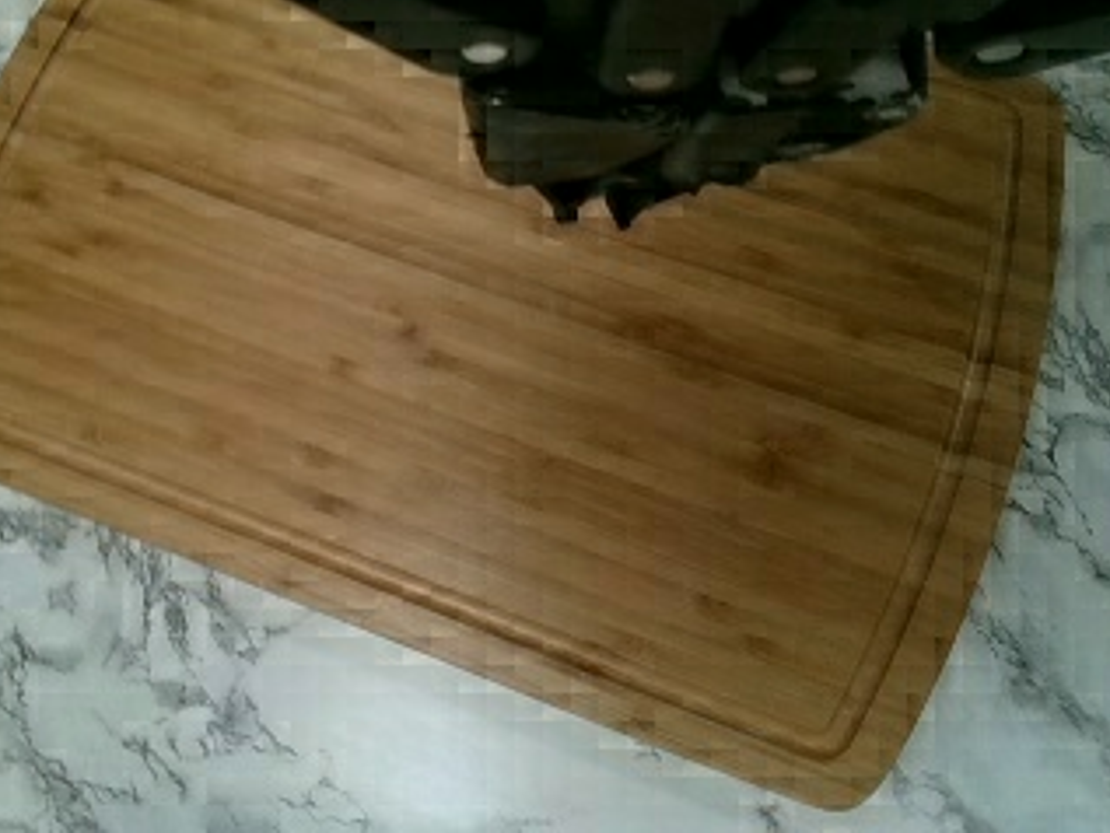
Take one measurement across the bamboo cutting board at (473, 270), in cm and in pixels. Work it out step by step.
True span ≈ 41.7 cm
Edges: (3, 88), (1005, 476)
Span in the image = √((1005 − 3)² + (476 − 88)²) = 1074 px
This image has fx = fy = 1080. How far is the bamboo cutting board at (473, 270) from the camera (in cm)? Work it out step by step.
Depth = focal length × true span / span in the image = 1080 × 41.7 / 1074 = 41.9 cm
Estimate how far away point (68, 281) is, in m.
0.428
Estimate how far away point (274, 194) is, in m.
0.432
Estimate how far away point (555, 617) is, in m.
0.381
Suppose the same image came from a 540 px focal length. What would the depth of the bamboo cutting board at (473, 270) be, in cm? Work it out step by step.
Depth = focal length × true span / span in the image = 540 × 41.7 / 1074 = 21.0 cm
